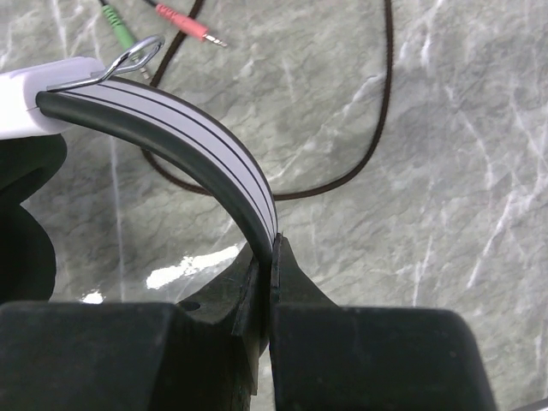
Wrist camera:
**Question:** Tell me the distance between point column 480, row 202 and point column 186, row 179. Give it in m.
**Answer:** Approximately 0.22 m

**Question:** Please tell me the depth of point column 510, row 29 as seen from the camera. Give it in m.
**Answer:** Approximately 0.23 m

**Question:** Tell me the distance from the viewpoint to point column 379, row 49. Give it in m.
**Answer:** Approximately 0.23 m

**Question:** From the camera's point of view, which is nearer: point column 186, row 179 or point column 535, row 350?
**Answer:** Point column 186, row 179

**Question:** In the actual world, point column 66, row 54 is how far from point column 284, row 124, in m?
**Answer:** Approximately 0.15 m

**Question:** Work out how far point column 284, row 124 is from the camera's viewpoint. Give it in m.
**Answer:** Approximately 0.23 m

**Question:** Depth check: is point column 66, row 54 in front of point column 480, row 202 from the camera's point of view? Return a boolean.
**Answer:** True

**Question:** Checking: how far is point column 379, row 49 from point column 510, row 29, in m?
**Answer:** Approximately 0.09 m

